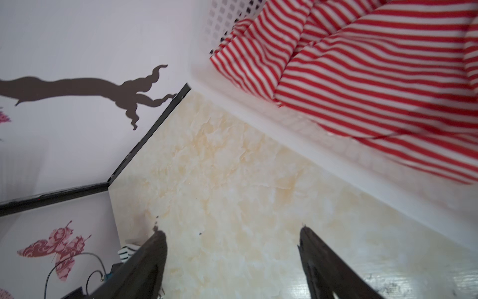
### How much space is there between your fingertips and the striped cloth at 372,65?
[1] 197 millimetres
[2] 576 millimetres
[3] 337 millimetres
1

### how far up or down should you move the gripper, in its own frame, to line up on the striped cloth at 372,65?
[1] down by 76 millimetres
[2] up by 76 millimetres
2

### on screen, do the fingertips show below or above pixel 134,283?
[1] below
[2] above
2

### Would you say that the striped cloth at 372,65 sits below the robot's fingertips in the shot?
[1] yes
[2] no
2

